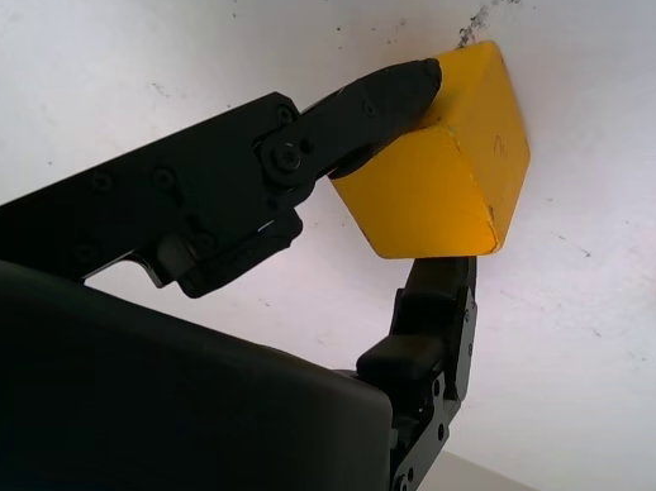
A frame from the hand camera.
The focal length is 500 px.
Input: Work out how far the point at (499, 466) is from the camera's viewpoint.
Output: 62.1 cm.
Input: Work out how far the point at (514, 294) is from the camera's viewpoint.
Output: 27.6 cm.
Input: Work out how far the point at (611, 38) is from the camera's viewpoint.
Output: 14.3 cm.
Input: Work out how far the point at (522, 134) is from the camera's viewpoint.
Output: 17.6 cm.
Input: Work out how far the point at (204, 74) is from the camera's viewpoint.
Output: 21.9 cm.
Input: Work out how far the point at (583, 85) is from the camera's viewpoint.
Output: 15.8 cm.
